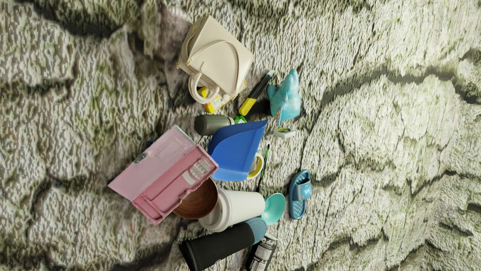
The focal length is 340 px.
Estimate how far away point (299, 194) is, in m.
1.310
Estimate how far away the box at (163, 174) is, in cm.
89.0
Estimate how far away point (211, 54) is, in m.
0.835
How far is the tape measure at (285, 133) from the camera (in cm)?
118.3
